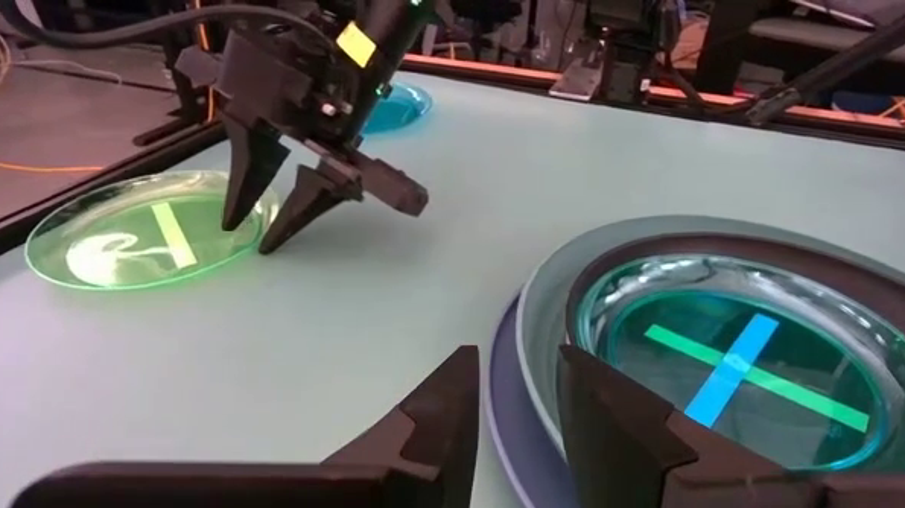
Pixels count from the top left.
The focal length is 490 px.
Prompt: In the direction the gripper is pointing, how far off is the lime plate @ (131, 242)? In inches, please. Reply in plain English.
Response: About 9.2 inches.

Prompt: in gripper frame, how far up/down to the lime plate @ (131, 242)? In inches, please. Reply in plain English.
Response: Move the gripper 1.5 inches down.

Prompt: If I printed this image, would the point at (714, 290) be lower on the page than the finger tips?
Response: No.

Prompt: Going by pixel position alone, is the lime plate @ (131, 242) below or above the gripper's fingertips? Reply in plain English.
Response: The lime plate @ (131, 242) appears above the gripper's fingertips in the image.

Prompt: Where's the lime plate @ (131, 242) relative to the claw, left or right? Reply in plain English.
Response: The answer is left.

